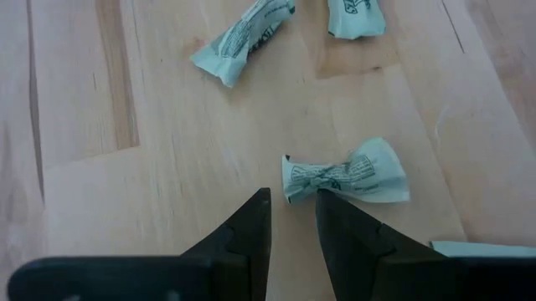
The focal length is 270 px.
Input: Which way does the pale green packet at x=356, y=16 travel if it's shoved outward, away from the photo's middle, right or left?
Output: Right.
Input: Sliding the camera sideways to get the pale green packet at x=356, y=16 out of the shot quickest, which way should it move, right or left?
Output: Left.
